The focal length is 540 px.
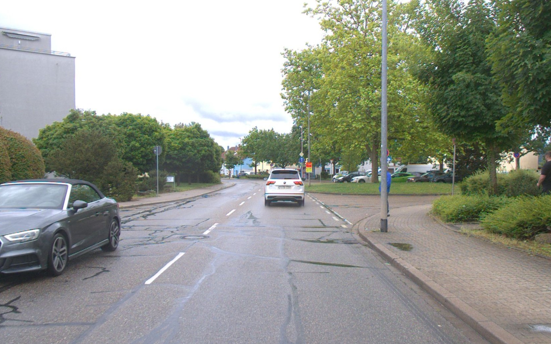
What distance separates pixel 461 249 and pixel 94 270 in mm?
6521

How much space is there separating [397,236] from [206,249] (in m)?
4.43

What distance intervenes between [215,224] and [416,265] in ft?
26.6

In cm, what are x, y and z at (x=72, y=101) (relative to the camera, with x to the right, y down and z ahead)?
(-1766, -586, 4679)

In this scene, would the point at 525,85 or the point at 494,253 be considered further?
the point at 525,85

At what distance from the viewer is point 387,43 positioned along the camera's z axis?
13.2m

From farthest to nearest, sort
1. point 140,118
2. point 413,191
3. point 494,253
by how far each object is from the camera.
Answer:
1. point 140,118
2. point 413,191
3. point 494,253

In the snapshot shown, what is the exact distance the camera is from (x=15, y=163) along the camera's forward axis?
73.3 ft

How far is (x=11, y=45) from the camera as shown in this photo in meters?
45.4

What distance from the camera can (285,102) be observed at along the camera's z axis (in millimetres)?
53819

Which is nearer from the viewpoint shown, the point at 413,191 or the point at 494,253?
the point at 494,253

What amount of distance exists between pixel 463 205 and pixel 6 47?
42610 millimetres

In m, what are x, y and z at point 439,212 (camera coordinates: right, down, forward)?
(5.07, 1.20, 16.58)

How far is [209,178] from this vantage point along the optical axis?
6834cm

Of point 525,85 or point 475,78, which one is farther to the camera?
point 475,78

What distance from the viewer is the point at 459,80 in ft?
52.6

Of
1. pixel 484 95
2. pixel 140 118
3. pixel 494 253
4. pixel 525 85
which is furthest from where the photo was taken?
pixel 140 118

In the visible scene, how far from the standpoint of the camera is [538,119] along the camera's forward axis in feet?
35.9

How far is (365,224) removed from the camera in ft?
49.0

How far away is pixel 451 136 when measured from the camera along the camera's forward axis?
18231 millimetres

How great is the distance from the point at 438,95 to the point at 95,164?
702 inches

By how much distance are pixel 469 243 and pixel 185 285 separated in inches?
241

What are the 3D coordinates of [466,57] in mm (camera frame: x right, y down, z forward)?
(5881, -3368, 16481)
